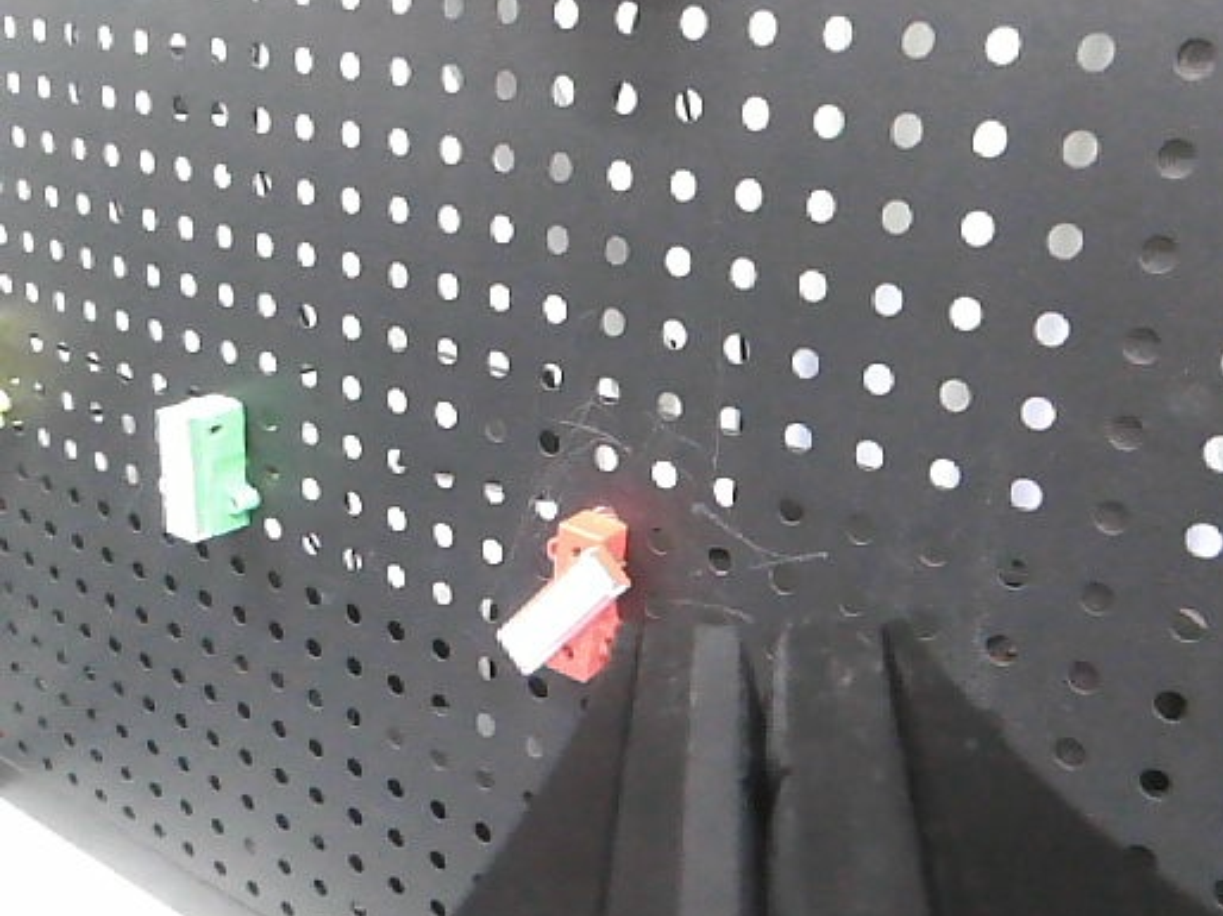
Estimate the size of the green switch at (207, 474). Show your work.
True span ~ 3.9 cm
Edges: (197, 397), (215, 536)
Span in pixels = sqrt((215 - 197)**2 + (536 - 397)**2) = 140 px
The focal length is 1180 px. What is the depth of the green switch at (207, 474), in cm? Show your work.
Depth = focal length * true span / span in pixels = 1180 * 3.9 / 140 = 32.9 cm
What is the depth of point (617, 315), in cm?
26.3
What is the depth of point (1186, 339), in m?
0.204
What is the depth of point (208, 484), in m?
0.321
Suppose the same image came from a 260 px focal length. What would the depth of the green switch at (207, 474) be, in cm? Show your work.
Depth = focal length * true span / span in pixels = 260 * 3.9 / 140 = 7.2 cm
